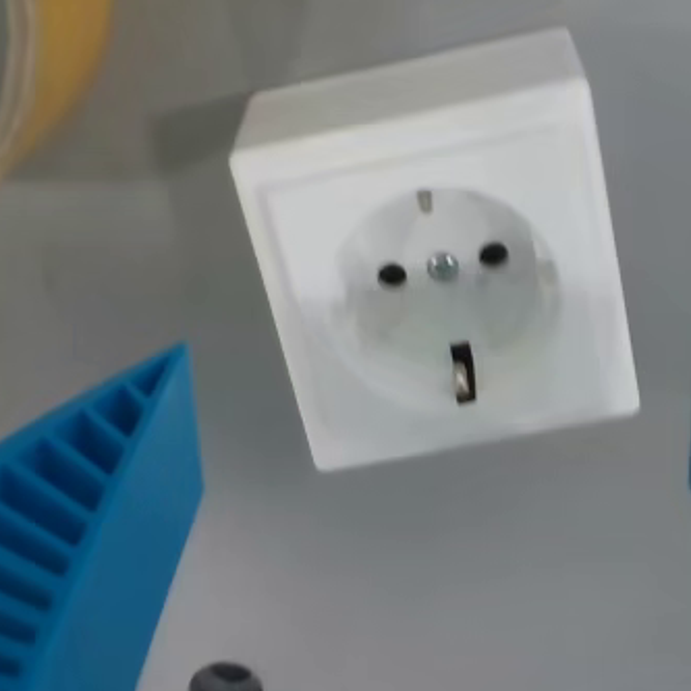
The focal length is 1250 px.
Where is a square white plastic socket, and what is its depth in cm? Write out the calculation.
Pixel: (426, 202)
Edges: (398, 66), (473, 442)
Apparent size = √((473 − 398)² + (442 − 66)²) = 383 px
True size ≈ 7.3 cm
Distance = focal length × true size / apparent size = 1250 × 7.3 / 383 = 23.8 cm
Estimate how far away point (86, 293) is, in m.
0.267
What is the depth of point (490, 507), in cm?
28.9
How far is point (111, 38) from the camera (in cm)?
24.5
